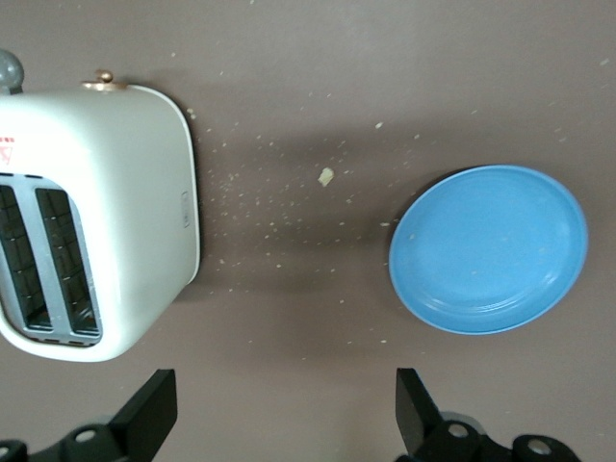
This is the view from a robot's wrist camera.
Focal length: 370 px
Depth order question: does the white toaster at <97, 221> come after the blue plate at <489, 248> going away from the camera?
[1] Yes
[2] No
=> 2
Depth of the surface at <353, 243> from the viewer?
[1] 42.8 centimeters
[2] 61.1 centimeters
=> 1
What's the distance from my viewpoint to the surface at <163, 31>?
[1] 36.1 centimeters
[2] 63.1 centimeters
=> 1
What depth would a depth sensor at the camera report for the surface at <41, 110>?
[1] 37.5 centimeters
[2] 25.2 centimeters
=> 2
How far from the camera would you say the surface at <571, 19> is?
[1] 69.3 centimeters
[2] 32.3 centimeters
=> 2
